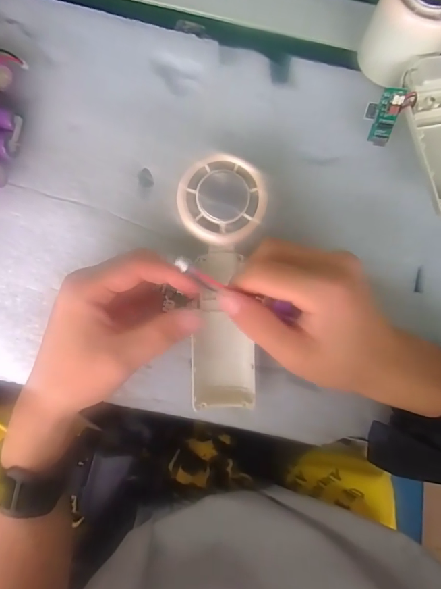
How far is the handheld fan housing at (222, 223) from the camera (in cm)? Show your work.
Endpoints: (222, 153), (222, 407)
Real span ≈ 16.5 cm
Span in the image = 407 - 153 = 254 px
Focal length ≈ 380 px
Depth = focal length · real span / span in the image = 380 · 16.5 / 254 = 24.7 cm
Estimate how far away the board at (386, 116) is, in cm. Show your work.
Endpoints: (398, 88), (375, 144)
Real span ≈ 4.2 cm
Span in the image = √((398 - 375)² + (144 - 88)²) = 61 px
Depth = focal length · real span / span in the image = 380 · 4.2 / 61 = 26.2 cm
